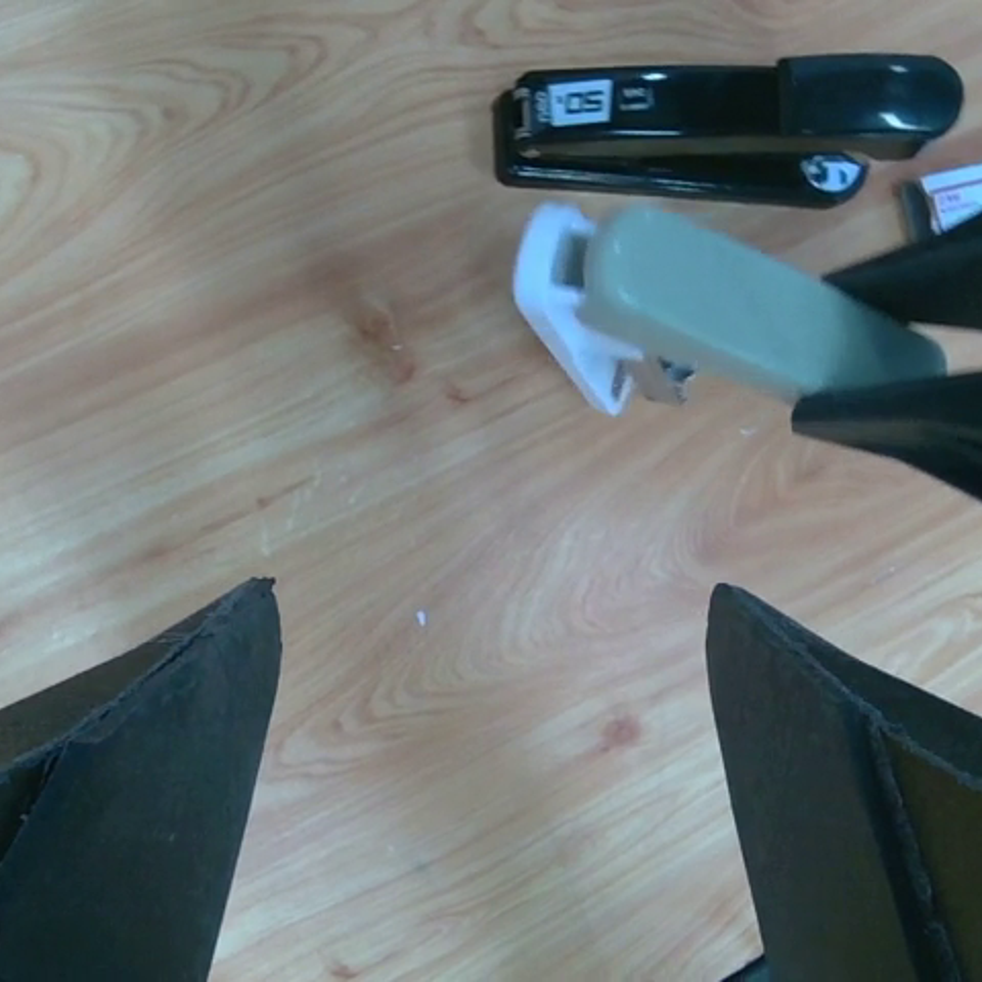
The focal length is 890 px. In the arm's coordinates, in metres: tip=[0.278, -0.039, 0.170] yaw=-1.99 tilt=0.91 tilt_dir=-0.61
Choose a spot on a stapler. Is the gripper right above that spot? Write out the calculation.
Stapler: pixel (653, 301)
Where the gripper would land: (376, 547)
Offset right in the picture ≈ 0.048 m
Offset up in the picture ≈ 0.063 m
Picture right, in the arm's axes = (cos(yaw), sin(yaw)) = (cos(-1.99), sin(-1.99)) = (-0.407, -0.913)
Picture up, in the arm's axes = (-sin(yaw), cos(yaw)) = (0.913, -0.407)
Move = offset right × picture right + offset up × picture up = 0.048 × (-0.407, -0.913) + 0.063 × (0.913, -0.407) = (0.038, -0.069) m
Target = tip + move = (0.278, -0.039) + (0.038, -0.069) = (0.316, -0.108) m
Distance to move = √(0.038² + (-0.069)²) = 0.079 m
Lined up (within 0.02 m)? 0.079 ≥ 0.02, so no
